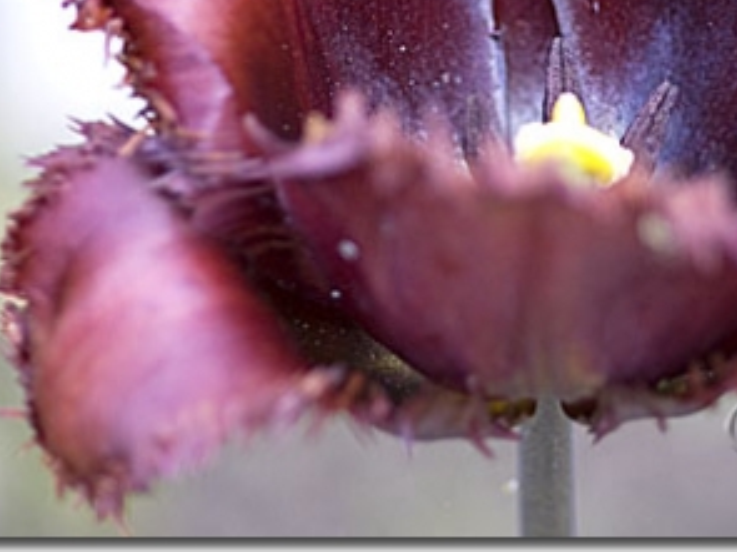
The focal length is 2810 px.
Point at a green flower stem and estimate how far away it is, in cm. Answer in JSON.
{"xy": [548, 475], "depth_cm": 20.9}
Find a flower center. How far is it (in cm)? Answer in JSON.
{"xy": [573, 146], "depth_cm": 22.2}
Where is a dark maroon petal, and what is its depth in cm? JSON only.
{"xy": [533, 261], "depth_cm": 18.3}
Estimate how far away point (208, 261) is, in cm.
19.6
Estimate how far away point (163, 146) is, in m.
0.199
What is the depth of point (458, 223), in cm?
18.3
